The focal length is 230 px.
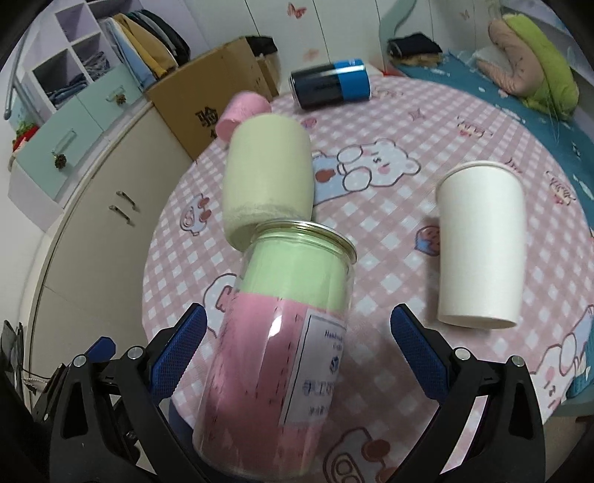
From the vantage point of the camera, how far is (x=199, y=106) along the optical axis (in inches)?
31.80

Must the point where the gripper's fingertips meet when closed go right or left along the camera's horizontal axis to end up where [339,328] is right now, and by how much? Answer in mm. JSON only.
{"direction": "right", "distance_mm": 20}

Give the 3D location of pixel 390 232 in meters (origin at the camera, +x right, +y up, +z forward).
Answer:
(0.074, 0.008, 0.172)

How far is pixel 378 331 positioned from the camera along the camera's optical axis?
0.14 meters

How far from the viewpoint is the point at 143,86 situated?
0.75m

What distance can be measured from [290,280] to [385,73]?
5.482 ft

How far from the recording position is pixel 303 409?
0.259 ft

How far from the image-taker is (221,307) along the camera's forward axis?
0.593ft

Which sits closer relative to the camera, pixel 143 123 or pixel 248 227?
pixel 248 227

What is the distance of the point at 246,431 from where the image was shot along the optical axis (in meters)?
0.07

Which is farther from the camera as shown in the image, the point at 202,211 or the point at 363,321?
the point at 202,211

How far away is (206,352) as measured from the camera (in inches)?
6.36

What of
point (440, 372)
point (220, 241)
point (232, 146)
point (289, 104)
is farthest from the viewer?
point (289, 104)

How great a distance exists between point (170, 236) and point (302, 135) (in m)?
0.20

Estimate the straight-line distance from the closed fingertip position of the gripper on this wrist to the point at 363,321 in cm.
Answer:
4.9

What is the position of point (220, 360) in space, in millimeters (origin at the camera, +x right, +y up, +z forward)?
(-35, -54, 90)

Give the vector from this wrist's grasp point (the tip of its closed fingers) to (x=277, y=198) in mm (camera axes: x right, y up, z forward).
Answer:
(-13, 63, 12)

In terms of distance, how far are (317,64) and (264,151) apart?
1562 millimetres

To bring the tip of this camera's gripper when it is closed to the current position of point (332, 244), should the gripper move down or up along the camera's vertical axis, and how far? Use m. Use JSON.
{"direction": "up", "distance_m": 0.035}

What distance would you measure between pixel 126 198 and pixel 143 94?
0.63m

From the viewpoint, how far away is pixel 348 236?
0.595 ft

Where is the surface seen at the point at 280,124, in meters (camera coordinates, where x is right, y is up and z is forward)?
(-0.013, 0.096, 0.171)

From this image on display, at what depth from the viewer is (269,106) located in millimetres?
301

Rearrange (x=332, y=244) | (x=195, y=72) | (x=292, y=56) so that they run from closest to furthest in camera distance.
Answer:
(x=332, y=244) → (x=195, y=72) → (x=292, y=56)

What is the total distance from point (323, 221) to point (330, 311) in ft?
0.35

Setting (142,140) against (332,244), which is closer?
(332,244)

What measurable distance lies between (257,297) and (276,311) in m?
0.01
